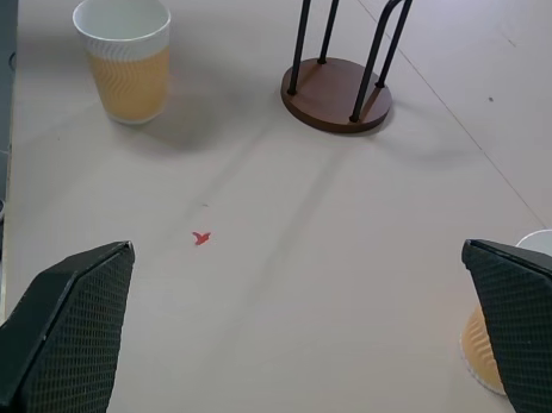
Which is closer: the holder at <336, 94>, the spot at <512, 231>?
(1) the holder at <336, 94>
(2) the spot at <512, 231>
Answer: 2
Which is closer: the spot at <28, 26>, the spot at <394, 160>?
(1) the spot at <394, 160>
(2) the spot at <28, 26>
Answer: 1
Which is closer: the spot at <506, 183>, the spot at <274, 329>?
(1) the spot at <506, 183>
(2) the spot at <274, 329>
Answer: 2
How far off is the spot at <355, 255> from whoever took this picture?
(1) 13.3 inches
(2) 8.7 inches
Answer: 1
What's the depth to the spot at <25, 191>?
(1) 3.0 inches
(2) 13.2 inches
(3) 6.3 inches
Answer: 2
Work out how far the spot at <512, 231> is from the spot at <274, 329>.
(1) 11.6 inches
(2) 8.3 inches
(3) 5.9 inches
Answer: 2
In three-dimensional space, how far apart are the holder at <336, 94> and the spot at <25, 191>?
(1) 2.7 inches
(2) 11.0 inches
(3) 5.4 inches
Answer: 2
